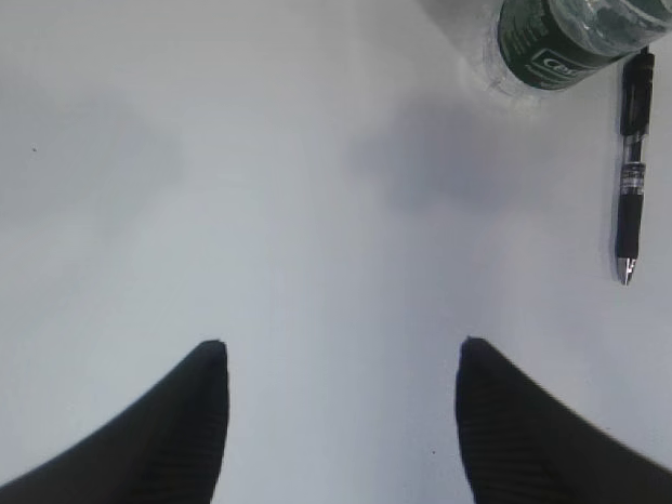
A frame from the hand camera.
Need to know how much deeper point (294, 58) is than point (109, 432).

22.2 cm.

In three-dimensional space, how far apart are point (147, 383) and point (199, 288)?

5.9 cm.

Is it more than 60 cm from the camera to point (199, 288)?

No.

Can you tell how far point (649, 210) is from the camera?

32.9 cm.

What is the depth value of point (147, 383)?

29.9 cm.

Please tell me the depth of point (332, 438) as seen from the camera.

30.9 cm.

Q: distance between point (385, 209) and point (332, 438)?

13.6 cm.

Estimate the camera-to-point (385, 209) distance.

31.1 cm.

